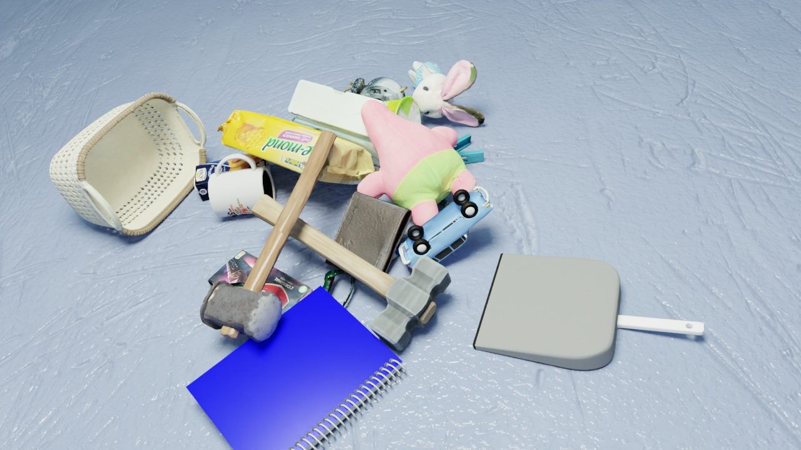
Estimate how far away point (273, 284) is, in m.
0.831
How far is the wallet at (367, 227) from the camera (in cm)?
84.3
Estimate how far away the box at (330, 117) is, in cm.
102.5
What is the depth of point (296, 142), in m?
0.926
